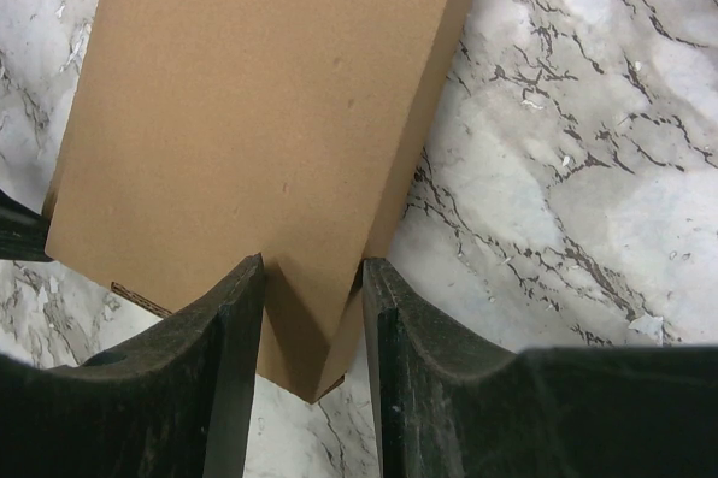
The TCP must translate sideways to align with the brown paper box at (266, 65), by 0.6 in left.
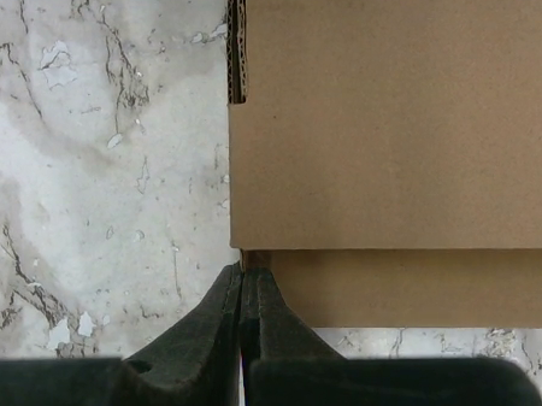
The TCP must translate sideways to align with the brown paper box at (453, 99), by 2.2 in right.
